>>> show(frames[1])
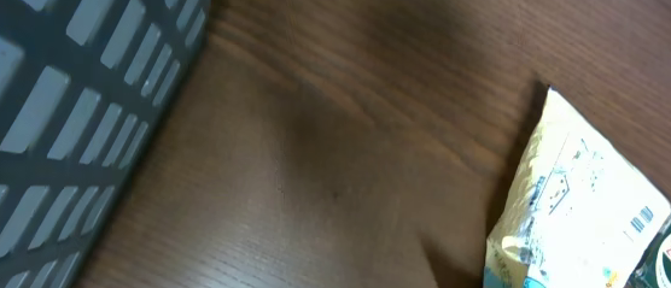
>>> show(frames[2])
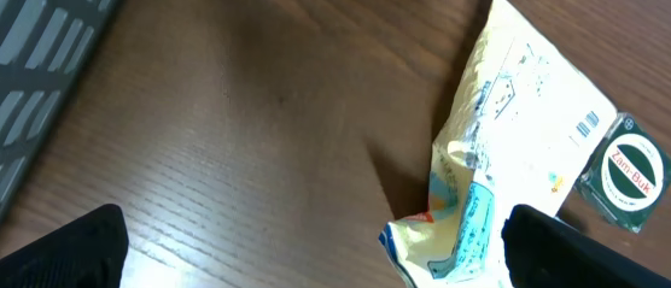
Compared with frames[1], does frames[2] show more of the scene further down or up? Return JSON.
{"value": "down"}
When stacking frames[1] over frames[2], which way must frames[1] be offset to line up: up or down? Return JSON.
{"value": "up"}
